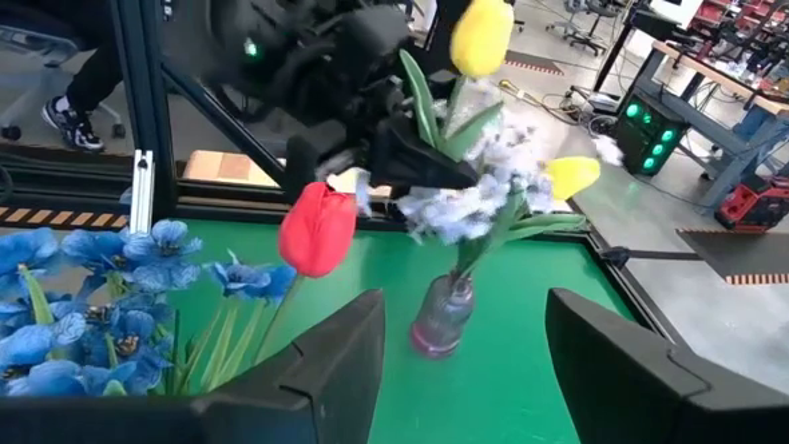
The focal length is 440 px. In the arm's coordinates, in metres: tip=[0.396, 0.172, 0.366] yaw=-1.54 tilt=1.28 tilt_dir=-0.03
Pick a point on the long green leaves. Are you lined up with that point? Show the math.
Long green leaves: at (424, 108)
Going straight down, the gripper lands: below the picture
Error right in the picture ~ -0.003 m
Error up in the picture ~ 0.228 m
Picture right, in the arm's axes = (cos(yaw), sin(yaw)) = (cos(-1.54), sin(-1.54)) = (0.031, -1.000)
Picture up, in the arm's axes = (-sin(yaw), cos(yaw)) = (1.000, 0.031)
Move = error right * picture right + error up * picture up = -0.003 * (0.031, -1.000) + 0.228 * (1.000, 0.031) = (0.228, 0.010) m
Goal = tip + move = (0.396, 0.172) + (0.228, 0.010) = (0.624, 0.182) m
Distance to move = sqrt(0.228**2 + 0.010**2) = 0.228 m
Lined up (within 0.02 m)? 0.228 >= 0.02, so no
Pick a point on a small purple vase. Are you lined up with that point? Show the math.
Small purple vase: at (443, 314)
Going straight down, the gripper lands: below the picture
Error right in the picture ~ 0.071 m
Error up in the picture ~ 0.270 m
Picture right, in the arm's axes = (cos(yaw), sin(yaw)) = (cos(-1.54), sin(-1.54)) = (0.031, -1.000)
Picture up, in the arm's axes = (-sin(yaw), cos(yaw)) = (1.000, 0.031)
Move = error right * picture right + error up * picture up = 0.071 * (0.031, -1.000) + 0.270 * (1.000, 0.031) = (0.272, -0.063) m
Goal = tip + move = (0.396, 0.172) + (0.272, -0.063) = (0.668, 0.109) m
Distance to move = sqrt(0.272**2 + (-0.063)**2) = 0.279 m
Lined up (within 0.02 m)? 0.279 >= 0.02, so no
